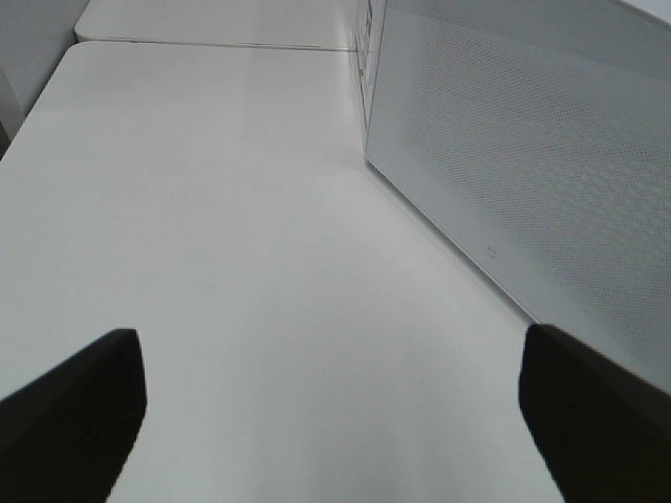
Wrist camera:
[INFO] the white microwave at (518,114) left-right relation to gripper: Right
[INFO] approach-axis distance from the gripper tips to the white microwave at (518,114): 26 cm
